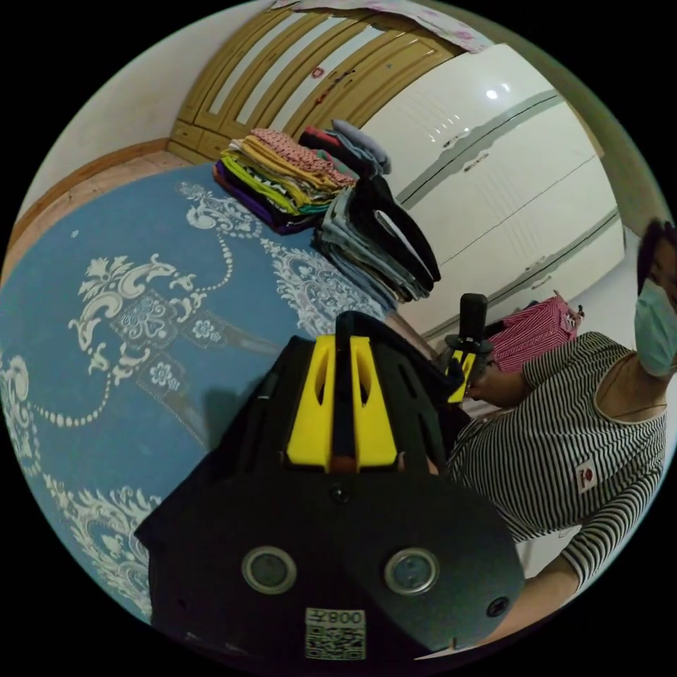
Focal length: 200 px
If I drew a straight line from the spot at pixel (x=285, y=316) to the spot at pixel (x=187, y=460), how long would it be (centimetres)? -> 31.0
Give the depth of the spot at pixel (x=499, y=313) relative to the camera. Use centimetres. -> 134.2
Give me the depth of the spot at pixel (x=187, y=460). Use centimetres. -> 18.9
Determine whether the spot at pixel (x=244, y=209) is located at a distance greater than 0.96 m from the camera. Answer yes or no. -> no
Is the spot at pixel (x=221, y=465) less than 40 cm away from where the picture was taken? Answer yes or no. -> yes
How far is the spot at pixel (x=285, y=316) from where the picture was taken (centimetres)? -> 39.5
